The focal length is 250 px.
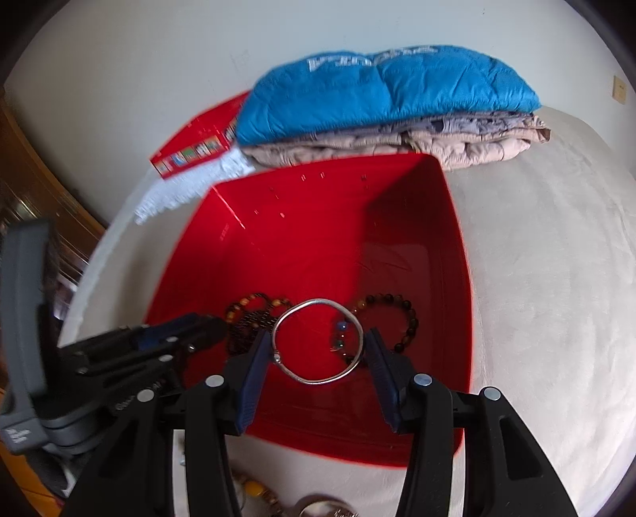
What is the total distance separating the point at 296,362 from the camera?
190 mm

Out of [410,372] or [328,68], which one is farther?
[328,68]

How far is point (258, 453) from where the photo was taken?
0.15m

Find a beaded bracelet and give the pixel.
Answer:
(402,318)

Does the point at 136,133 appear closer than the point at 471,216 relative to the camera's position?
No

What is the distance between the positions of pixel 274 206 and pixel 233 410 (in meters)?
0.25

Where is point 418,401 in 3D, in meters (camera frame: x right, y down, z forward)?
(0.032, 0.042, 0.065)

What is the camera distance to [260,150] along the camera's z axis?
36.6 centimetres

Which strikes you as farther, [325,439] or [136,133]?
[136,133]

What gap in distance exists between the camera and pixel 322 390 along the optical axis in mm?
172

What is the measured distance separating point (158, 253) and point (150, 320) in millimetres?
213

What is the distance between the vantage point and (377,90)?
24.5 centimetres

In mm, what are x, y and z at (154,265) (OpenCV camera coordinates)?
(-265, -9, 331)

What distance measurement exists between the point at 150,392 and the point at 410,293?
7.41 inches

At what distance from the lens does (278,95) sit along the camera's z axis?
29.7 centimetres

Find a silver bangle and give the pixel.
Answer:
(318, 306)

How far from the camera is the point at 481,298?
0.17 m

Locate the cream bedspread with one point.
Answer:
(549,278)

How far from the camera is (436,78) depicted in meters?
0.21

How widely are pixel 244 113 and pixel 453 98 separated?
307 millimetres
